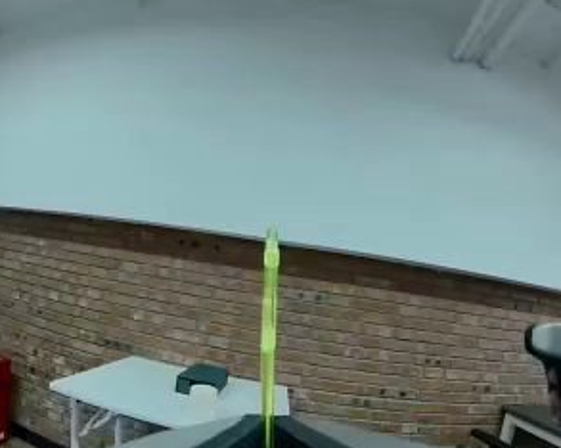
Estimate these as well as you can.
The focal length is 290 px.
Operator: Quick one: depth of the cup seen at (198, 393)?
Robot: 0.7 m.
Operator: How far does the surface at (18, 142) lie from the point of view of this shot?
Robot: 1.4 m.
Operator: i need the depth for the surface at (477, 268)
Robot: 1.3 m.
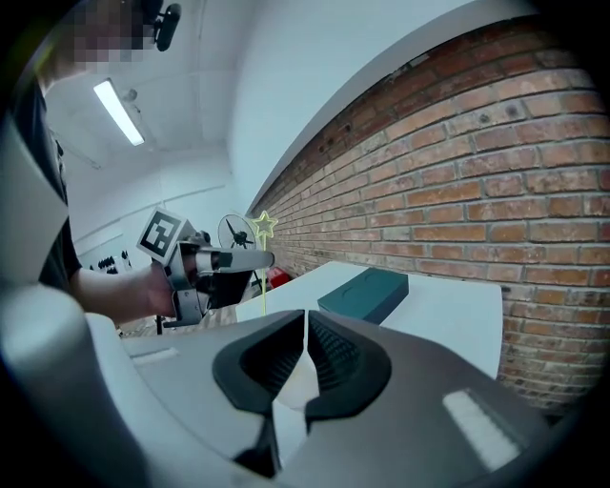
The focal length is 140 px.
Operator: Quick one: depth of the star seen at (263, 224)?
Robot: 0.2 m.
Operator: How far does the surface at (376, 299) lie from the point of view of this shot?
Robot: 0.3 m.
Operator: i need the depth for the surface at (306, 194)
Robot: 0.9 m.
